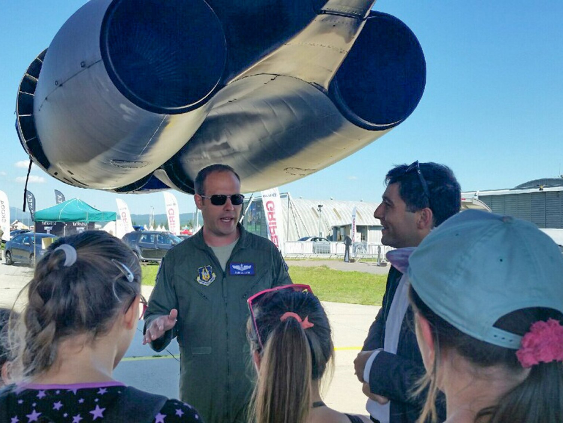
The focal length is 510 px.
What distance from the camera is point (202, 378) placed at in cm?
269

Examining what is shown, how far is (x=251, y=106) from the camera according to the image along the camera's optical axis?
3.09m

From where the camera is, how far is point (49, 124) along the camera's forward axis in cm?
239

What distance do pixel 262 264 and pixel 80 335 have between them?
1.69 metres

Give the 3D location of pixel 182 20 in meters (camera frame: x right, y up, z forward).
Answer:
(-0.41, 0.80, 2.13)

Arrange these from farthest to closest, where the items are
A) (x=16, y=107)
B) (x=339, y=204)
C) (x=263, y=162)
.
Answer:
(x=339, y=204)
(x=263, y=162)
(x=16, y=107)

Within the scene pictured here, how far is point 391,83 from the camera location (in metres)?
2.87

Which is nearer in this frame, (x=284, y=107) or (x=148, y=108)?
(x=148, y=108)

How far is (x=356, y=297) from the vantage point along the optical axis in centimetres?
1194

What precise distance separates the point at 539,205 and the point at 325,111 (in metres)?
40.3

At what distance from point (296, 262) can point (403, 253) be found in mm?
23537

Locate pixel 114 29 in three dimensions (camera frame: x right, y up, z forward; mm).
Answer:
(-664, 722, 2008)

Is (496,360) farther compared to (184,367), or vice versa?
(184,367)

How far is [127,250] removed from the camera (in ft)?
4.91

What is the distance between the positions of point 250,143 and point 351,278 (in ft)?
45.0

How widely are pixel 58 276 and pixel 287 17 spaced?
1.53 m

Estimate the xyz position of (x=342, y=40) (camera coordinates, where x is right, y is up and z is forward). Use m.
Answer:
(0.28, 0.80, 2.45)

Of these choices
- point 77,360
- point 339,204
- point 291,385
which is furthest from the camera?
point 339,204

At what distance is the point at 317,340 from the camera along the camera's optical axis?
6.24 feet

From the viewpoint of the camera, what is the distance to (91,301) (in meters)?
1.33

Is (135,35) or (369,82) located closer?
(135,35)

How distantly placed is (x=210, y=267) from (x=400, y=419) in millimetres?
1313

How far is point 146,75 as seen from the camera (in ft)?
6.78
